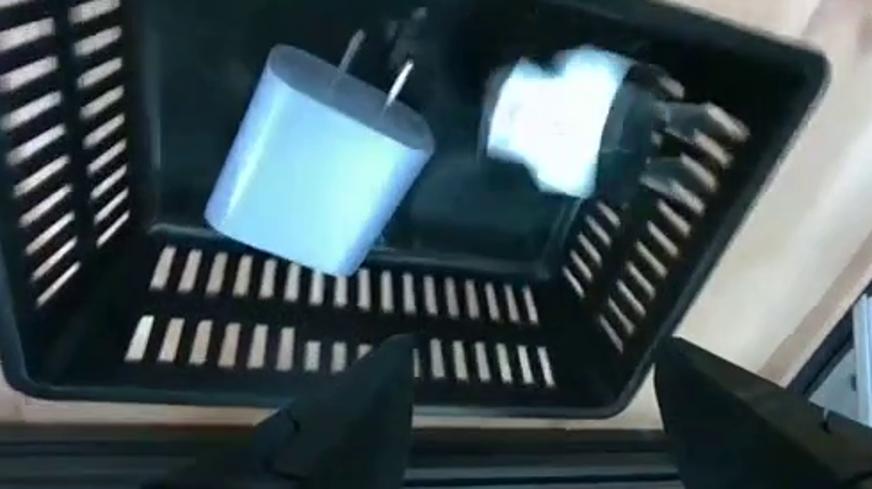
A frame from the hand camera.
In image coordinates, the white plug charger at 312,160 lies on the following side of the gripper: left.
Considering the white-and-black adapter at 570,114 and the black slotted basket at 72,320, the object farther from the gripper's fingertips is the black slotted basket.
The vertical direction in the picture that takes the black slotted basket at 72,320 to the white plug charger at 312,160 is up.
